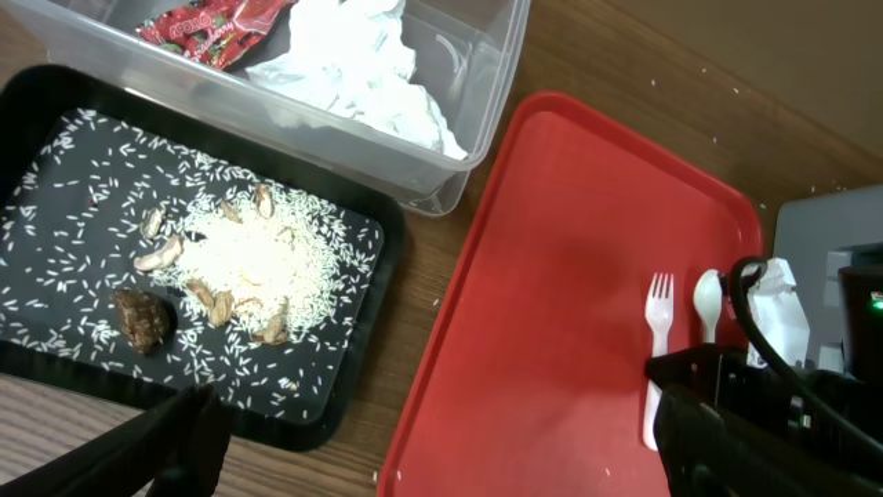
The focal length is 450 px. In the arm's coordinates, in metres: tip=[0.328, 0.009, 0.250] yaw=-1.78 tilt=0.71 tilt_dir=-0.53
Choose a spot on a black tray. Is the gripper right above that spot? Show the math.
Black tray: pixel (50, 90)
Spot straight below the gripper: (350, 363)
Offset right in the image ≈ -0.213 m
Offset up in the image ≈ 0.180 m
Image right, in the arm's axes = (cos(yaw), sin(yaw)) = (cos(-1.78), sin(-1.78)) = (-0.208, -0.978)
Image up, in the arm's axes = (-sin(yaw), cos(yaw)) = (0.978, -0.208)
Move = offset right * image right + offset up * image up = -0.213 * (-0.208, -0.978) + 0.180 * (0.978, -0.208) = (0.220, 0.171) m
New position = tip + move = (0.328, 0.009) + (0.220, 0.171) = (0.548, 0.180) m
Distance to move = sqrt(0.220^2 + 0.171^2) = 0.279 m
Lined up (within 0.02 m)? 0.279 >= 0.02, so no
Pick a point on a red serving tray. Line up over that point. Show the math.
Red serving tray: pixel (602, 213)
Spot straight below the gripper: (350, 363)
Offset right in the image ≈ 0.232 m
Offset up in the image ≈ 0.140 m
Image right, in the arm's axes = (cos(yaw), sin(yaw)) = (cos(-1.78), sin(-1.78)) = (-0.208, -0.978)
Image up, in the arm's axes = (-sin(yaw), cos(yaw)) = (0.978, -0.208)
Move = offset right * image right + offset up * image up = 0.232 * (-0.208, -0.978) + 0.140 * (0.978, -0.208) = (0.089, -0.256) m
New position = tip + move = (0.328, 0.009) + (0.089, -0.256) = (0.417, -0.247) m
Distance to move = sqrt(0.089^2 + (-0.256)^2) = 0.271 m
Already lined up (within 0.02 m)? 0.271 >= 0.02, so no
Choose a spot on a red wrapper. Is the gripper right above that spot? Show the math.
Red wrapper: pixel (207, 29)
Spot straight below the gripper: (350, 363)
Offset right in the image ≈ -0.125 m
Offset up in the image ≈ 0.253 m
Image right, in the arm's axes = (cos(yaw), sin(yaw)) = (cos(-1.78), sin(-1.78)) = (-0.208, -0.978)
Image up, in the arm's axes = (-sin(yaw), cos(yaw)) = (0.978, -0.208)
Move = offset right * image right + offset up * image up = -0.125 * (-0.208, -0.978) + 0.253 * (0.978, -0.208) = (0.273, 0.070) m
New position = tip + move = (0.328, 0.009) + (0.273, 0.070) = (0.601, 0.079) m
Distance to move = sqrt(0.273^2 + 0.070^2) = 0.282 m
Lined up (within 0.02 m)? 0.282 >= 0.02, so no
